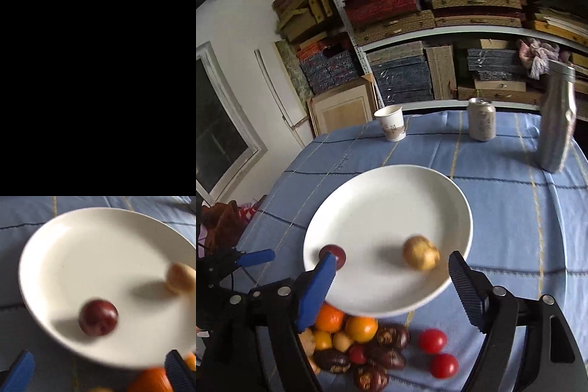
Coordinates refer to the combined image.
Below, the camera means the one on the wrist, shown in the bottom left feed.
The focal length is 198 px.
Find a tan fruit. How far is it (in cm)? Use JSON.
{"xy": [182, 278], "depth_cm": 22.9}
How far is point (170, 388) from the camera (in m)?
0.155
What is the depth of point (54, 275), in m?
0.244
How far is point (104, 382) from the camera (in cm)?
19.1
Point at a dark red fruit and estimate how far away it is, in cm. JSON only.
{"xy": [99, 318], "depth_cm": 18.1}
